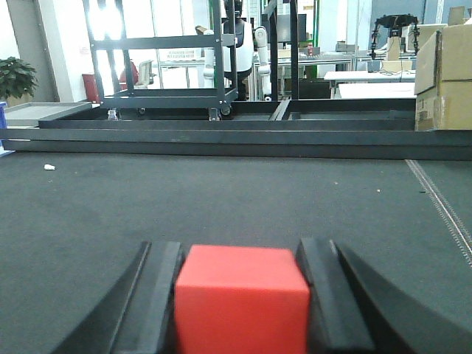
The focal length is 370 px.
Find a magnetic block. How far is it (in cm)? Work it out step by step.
Pixel: (242, 309)
Edge pixels: (175, 299), (309, 299)
Size in pixels = 309 − 175 = 134 px
Physical size ≈ 3.1 cm
Depth = focal length × physical size ÷ size in pixels = 370 × 3.1 ÷ 134 = 8.6 cm
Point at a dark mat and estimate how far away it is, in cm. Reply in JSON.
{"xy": [221, 200], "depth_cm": 80.3}
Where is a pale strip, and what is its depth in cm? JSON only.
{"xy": [442, 214], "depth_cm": 69.2}
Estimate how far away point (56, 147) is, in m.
1.19
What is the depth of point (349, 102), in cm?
178.3
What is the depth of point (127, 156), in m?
1.12
